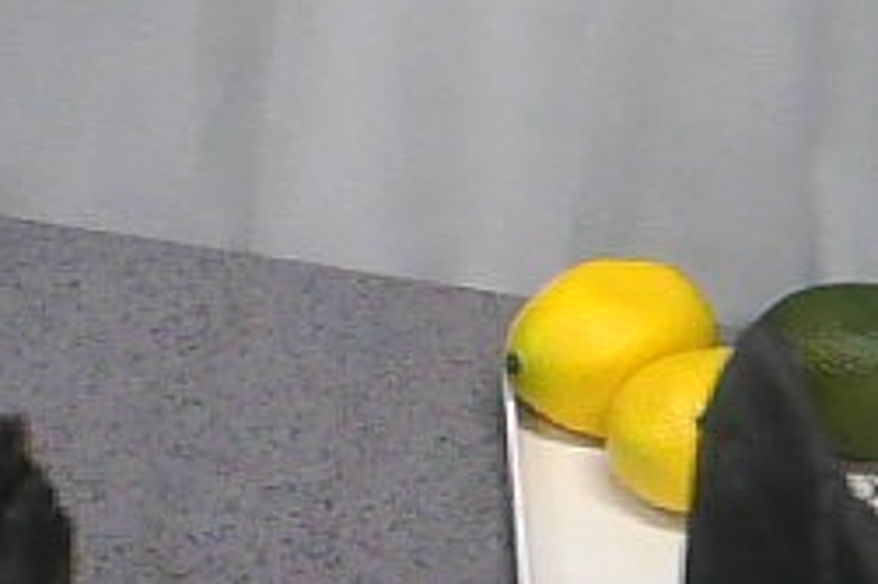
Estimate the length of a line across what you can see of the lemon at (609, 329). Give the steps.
Real span ≈ 7.6 cm
Edge pixels: (523, 397), (680, 274)
Apparent span = √((680 − 523)² + (397 − 274)²) = 199 px
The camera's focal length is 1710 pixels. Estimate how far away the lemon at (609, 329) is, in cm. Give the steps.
Depth = focal length × real span / apparent span = 1710 × 7.6 / 199 = 65.3 cm
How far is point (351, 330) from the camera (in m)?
0.708
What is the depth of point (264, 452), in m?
0.611
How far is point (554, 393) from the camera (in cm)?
63.3
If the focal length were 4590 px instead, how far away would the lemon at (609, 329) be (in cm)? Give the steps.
Depth = focal length × real span / apparent span = 4590 × 7.6 / 199 = 175.3 cm
